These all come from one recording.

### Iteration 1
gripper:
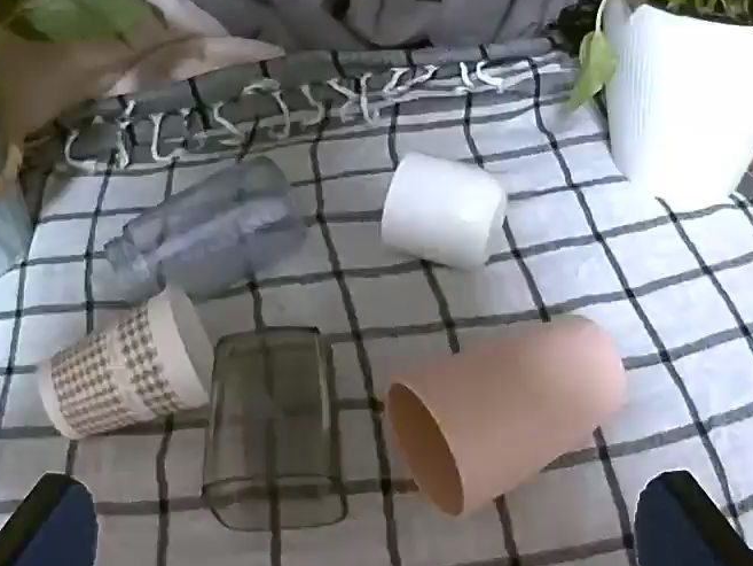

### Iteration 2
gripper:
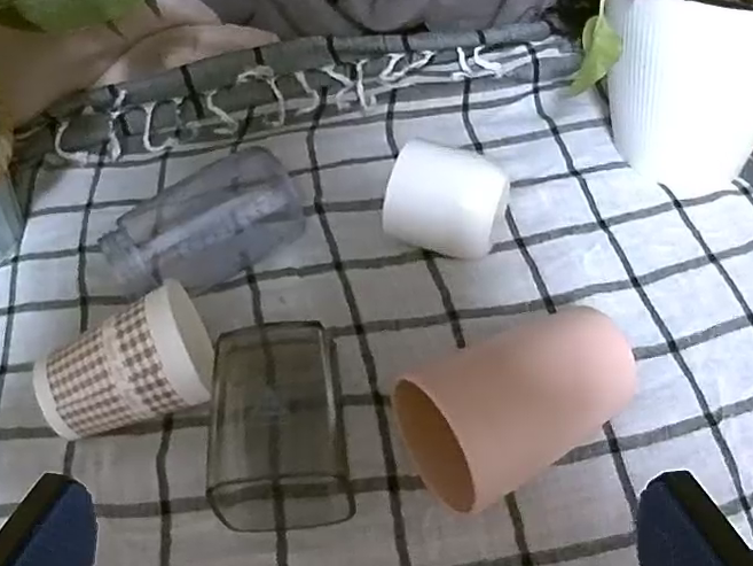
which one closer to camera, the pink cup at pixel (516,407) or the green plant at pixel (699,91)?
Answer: pink cup
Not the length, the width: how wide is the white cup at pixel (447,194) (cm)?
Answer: 7.2
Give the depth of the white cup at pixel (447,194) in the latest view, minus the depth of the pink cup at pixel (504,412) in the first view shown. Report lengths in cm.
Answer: 10.8
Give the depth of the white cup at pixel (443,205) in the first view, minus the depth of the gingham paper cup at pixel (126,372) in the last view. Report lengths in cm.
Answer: 7.7
